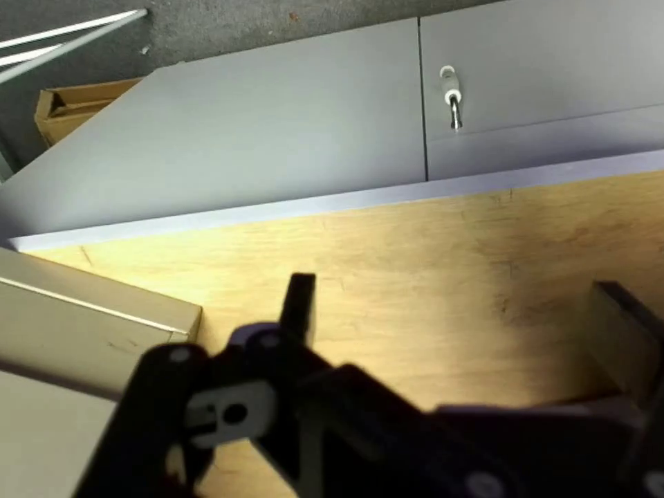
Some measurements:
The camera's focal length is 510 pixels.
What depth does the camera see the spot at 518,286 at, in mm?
425

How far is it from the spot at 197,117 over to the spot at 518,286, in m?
0.507

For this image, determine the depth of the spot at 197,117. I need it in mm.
723

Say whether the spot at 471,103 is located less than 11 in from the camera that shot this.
No.

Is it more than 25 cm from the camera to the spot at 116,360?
Yes.

